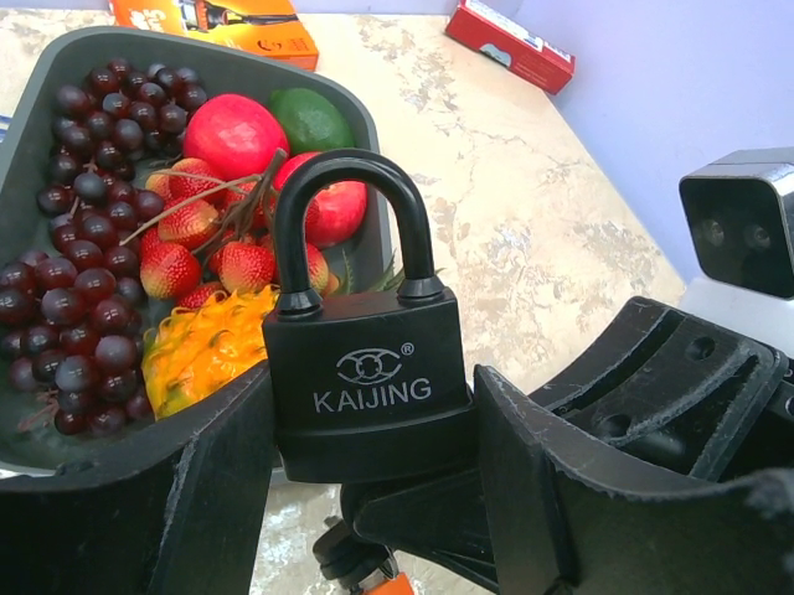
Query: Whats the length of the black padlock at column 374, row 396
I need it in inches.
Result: approx. 3.4 in
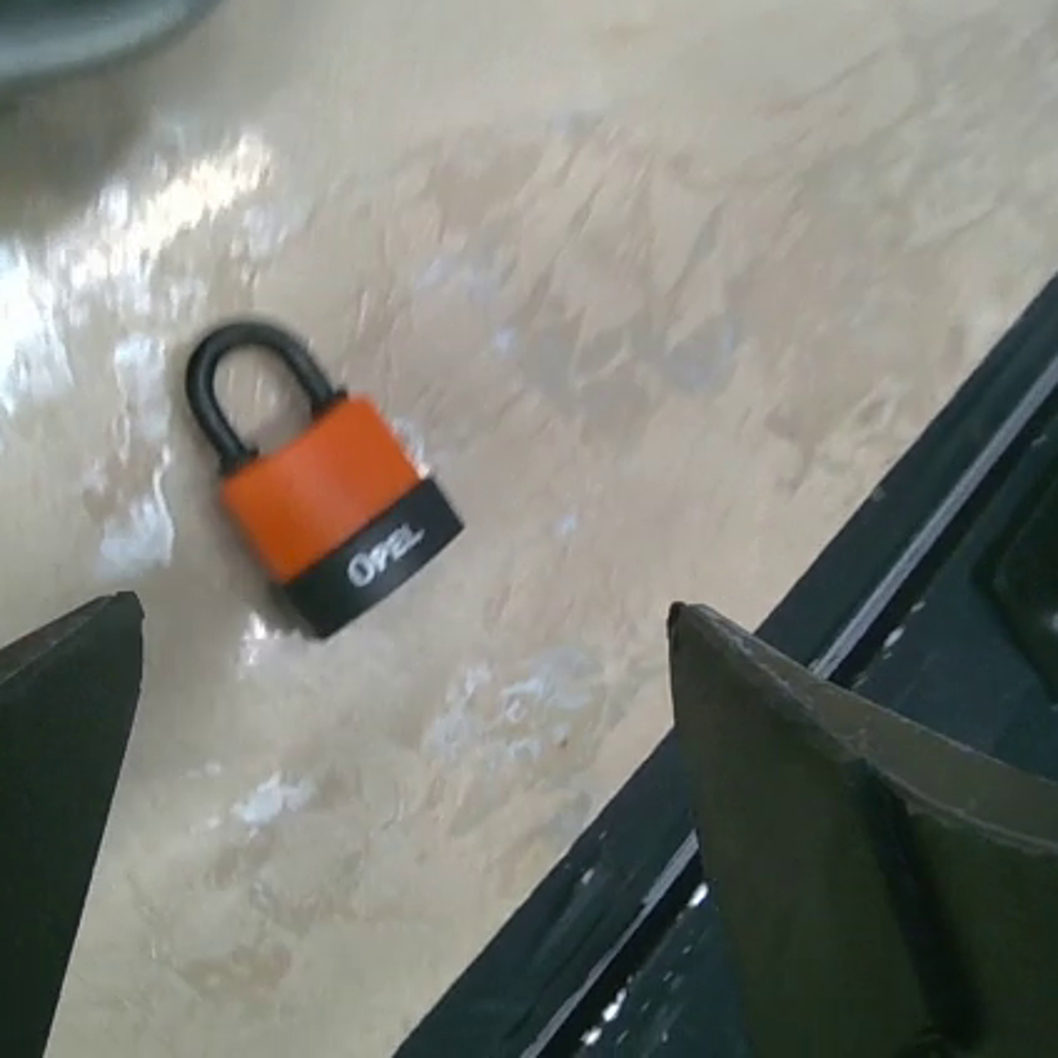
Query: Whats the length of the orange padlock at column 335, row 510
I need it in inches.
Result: approx. 2.9 in
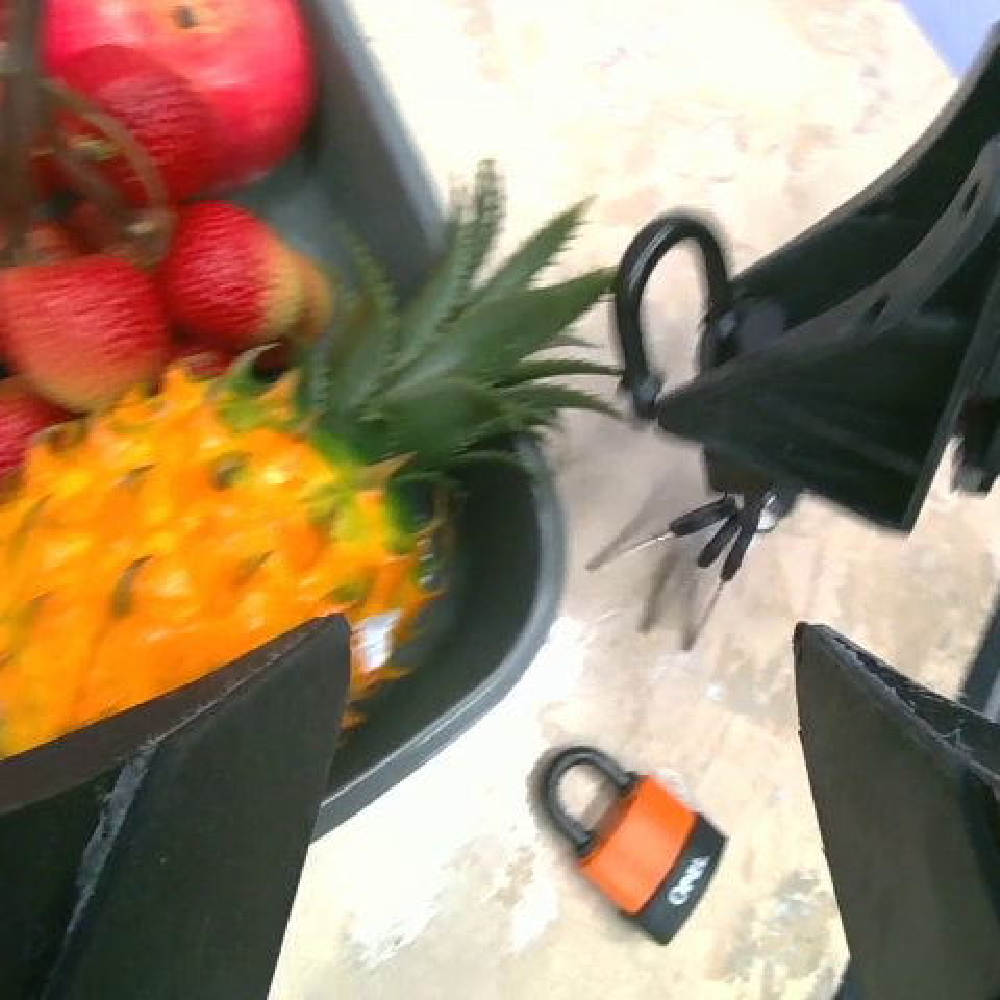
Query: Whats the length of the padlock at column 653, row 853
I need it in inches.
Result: approx. 2.8 in
